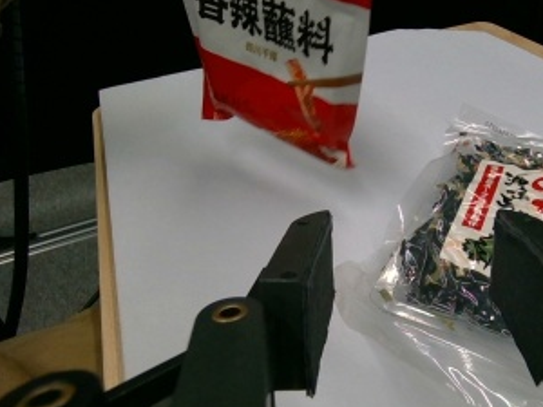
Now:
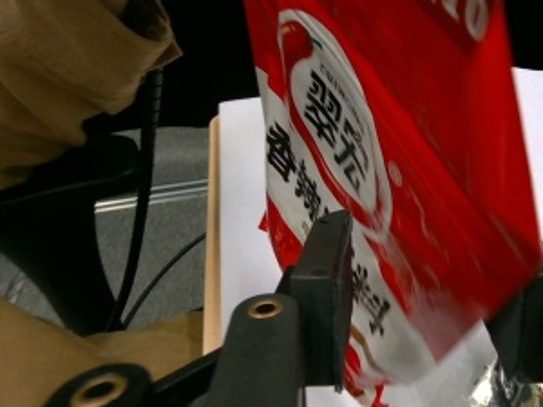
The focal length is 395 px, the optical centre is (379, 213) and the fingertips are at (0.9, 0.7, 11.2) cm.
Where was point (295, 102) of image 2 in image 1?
out of view
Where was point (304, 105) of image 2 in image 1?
out of view
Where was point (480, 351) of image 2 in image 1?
[386, 243]
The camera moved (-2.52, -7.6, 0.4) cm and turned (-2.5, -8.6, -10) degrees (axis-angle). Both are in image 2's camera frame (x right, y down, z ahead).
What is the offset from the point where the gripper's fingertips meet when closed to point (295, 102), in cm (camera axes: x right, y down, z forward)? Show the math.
Match in image 1: out of view, so can't triangulate
Estimated depth ≈ 13.2 cm
Right of the camera = (x − centre x) × depth / focal length = (295 − 379) × 13.2 / 395 = -2.8 cm
Down from the camera = (y − centre y) × depth / focal length = (102 − 213) × 13.2 / 395 = -3.7 cm
From the fingertips = (right, down, depth) − fingertips = (-2.8, -3.7, 13.2) − (0.9, 0.7, 11.2) = (-3.7, -4.4, 2.0) cm
Between the fingers? no
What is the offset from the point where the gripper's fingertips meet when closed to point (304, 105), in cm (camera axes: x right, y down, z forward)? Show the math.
Match in image 1: out of view, so can't triangulate
Estimated depth ≈ 12.5 cm
Right of the camera = (x − centre x) × depth / focal length = (304 − 379) × 12.5 / 395 = -2.4 cm
Down from the camera = (y − centre y) × depth / focal length = (105 − 213) × 12.5 / 395 = -3.4 cm
From the fingertips = (right, down, depth) − fingertips = (-2.4, -3.4, 12.5) − (0.9, 0.7, 11.2) = (-3.3, -4.1, 1.3) cm
Between the fingers? no
